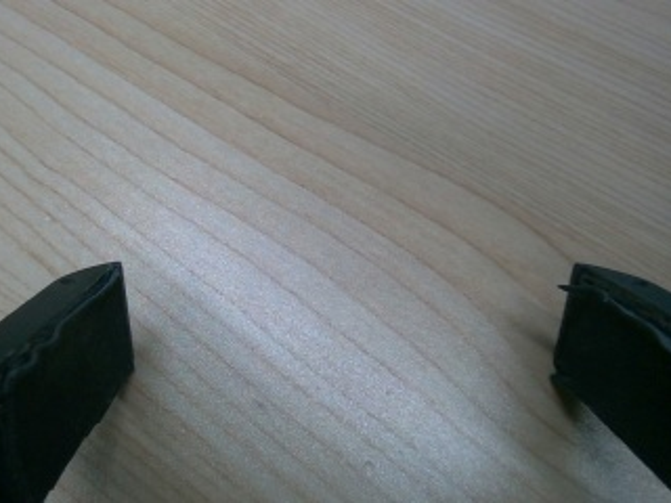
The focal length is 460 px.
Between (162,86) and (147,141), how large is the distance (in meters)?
0.021

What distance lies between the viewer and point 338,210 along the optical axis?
11.7 centimetres

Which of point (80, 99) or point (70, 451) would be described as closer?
point (70, 451)

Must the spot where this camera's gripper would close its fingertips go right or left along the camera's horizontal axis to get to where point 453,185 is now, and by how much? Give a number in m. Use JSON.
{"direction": "right", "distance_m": 0.030}

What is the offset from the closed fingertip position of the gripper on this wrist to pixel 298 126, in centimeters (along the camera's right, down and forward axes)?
(-1.1, -4.4, 1.6)

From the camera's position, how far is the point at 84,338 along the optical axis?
6.8 centimetres

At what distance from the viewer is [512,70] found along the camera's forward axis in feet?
0.468

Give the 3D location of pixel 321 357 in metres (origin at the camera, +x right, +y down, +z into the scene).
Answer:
(-0.003, 0.023, 0.100)

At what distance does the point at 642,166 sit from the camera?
0.129 meters

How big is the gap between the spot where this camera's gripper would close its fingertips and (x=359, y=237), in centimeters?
1.3

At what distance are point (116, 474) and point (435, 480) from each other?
6.3cm

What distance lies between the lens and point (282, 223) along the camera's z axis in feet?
0.374

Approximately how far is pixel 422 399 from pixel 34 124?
0.422 feet

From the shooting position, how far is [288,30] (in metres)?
0.147

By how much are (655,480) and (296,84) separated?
128 mm

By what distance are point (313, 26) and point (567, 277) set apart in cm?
10.8

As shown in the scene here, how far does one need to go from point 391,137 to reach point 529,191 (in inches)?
1.54

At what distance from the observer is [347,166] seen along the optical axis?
123 millimetres

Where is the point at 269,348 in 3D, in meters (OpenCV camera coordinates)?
(-0.015, 0.022, 0.100)

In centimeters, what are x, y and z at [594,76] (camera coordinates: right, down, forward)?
(7.8, -5.3, 14.3)

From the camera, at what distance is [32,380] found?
5.7 cm

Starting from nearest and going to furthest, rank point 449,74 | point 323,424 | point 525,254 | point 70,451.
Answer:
point 70,451
point 323,424
point 525,254
point 449,74

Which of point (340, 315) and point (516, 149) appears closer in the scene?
point (340, 315)

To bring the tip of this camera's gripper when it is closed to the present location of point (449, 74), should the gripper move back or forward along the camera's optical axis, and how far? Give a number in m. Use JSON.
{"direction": "forward", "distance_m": 0.028}

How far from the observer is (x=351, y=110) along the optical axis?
13.2cm

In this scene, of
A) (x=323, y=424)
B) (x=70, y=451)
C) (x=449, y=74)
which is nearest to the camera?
(x=70, y=451)

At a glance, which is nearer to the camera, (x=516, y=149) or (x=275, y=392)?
(x=275, y=392)
